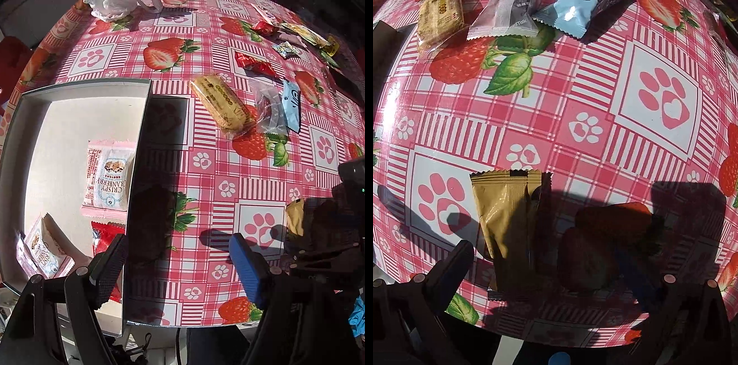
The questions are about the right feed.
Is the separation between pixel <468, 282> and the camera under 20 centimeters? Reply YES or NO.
YES

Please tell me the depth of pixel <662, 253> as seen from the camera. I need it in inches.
around 4.9 inches

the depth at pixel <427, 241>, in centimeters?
around 11.3 centimeters

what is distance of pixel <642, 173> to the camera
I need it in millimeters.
around 108 millimeters

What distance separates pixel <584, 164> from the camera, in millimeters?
around 105 millimeters

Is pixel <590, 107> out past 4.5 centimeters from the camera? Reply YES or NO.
YES

